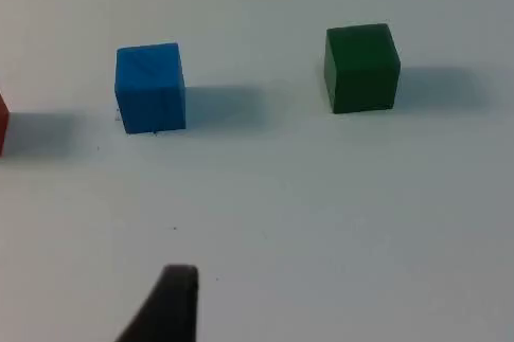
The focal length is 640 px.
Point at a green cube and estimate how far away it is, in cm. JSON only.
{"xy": [362, 67], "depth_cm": 48.3}
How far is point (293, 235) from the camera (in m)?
0.448
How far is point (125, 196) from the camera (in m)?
0.481
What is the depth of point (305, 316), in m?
0.409
